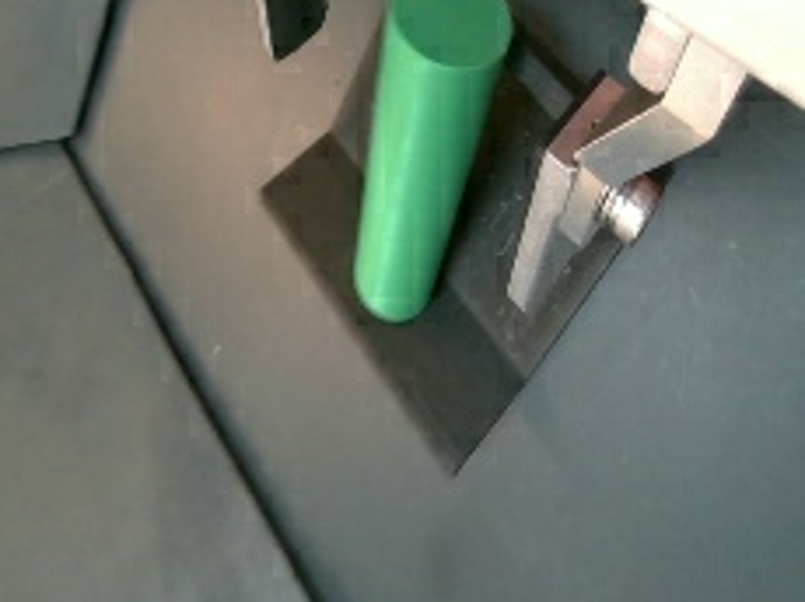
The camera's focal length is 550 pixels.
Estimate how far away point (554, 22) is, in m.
0.202
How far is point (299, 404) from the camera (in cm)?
28.4
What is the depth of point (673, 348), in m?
0.188
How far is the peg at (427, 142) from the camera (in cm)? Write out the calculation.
Physical size ≈ 3.0 cm
Opposite edges: (371, 133), (475, 151)
Apparent size = sqrt((475 - 371)^2 + (151 - 133)^2) = 106 px
Depth = focal length * physical size / apparent size = 550 * 3.0 / 106 = 15.6 cm
